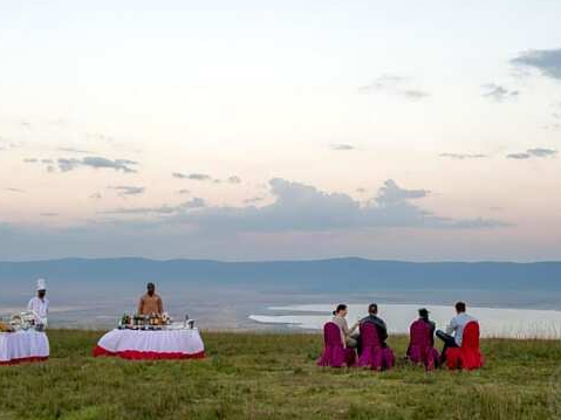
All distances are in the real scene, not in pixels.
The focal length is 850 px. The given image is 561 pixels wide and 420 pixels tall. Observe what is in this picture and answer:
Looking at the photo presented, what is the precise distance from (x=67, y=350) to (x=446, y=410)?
14395 mm

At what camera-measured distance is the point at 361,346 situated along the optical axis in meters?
20.4

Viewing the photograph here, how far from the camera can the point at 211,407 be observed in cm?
1400

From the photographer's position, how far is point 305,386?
16846 mm

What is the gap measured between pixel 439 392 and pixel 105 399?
20.0ft

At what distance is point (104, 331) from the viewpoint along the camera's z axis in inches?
1308

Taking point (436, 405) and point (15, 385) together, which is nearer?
point (436, 405)

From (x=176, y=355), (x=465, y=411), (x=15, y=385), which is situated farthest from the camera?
(x=176, y=355)

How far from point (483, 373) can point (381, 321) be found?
2580mm

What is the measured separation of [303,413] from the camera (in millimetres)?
13763

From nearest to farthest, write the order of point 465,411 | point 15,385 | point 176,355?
1. point 465,411
2. point 15,385
3. point 176,355

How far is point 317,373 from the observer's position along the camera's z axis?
1914 cm

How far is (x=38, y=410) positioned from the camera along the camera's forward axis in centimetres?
1399

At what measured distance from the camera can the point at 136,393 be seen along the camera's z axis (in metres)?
15.3

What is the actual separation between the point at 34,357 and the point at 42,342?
0.53 meters

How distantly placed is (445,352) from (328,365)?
9.16ft

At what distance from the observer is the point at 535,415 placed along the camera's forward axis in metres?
13.0

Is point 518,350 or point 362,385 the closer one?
point 362,385

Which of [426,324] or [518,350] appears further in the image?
[518,350]

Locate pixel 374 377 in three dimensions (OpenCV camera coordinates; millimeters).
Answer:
(2013, 3604, 18346)

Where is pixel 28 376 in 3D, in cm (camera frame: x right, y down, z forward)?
(-544, 359, 1820)

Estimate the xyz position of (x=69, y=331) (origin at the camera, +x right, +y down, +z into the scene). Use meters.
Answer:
(-8.27, 4.78, 33.10)

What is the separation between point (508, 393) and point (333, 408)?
3.56 m
